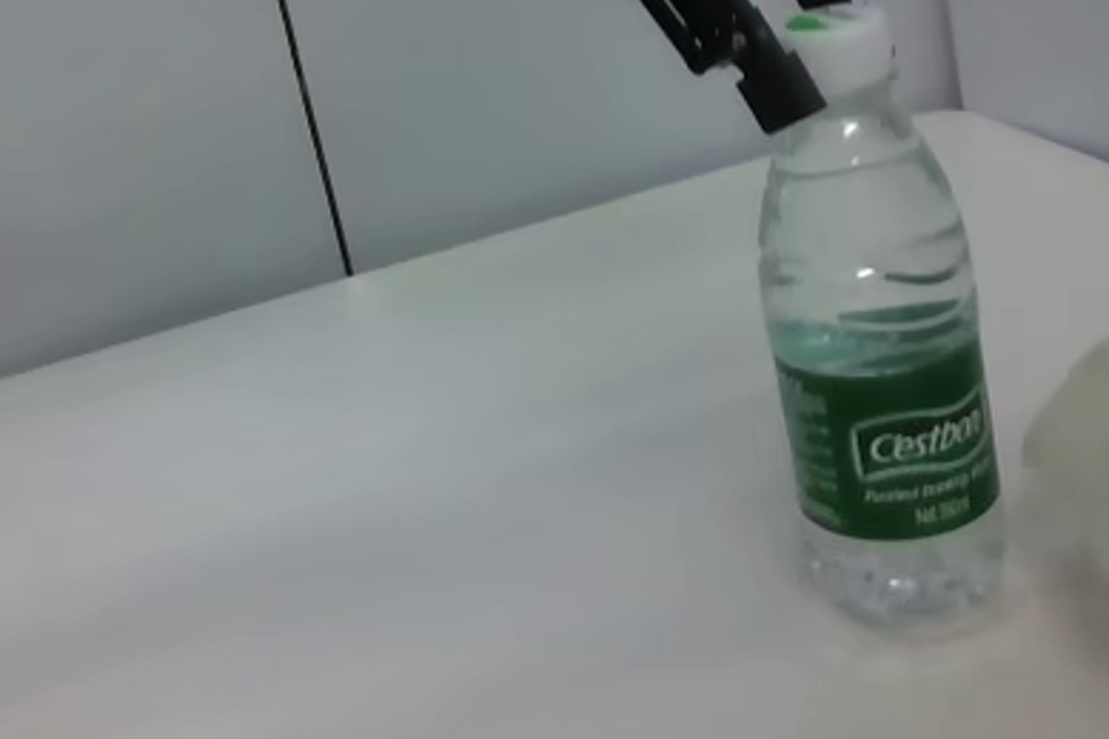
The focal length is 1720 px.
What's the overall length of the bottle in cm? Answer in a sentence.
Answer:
Along its longest axis, the bottle measures 18.2 cm.
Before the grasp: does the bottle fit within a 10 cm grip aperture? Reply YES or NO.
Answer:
YES
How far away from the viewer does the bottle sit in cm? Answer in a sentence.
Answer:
Looking through the camera, the bottle is about 48.1 cm away.
